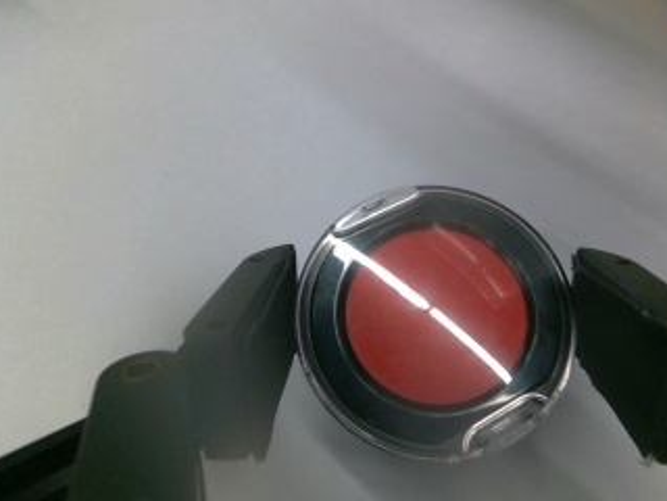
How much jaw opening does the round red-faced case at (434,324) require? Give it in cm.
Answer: 5.2 centimetres
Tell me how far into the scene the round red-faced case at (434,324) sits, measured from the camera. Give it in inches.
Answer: 3.2 inches
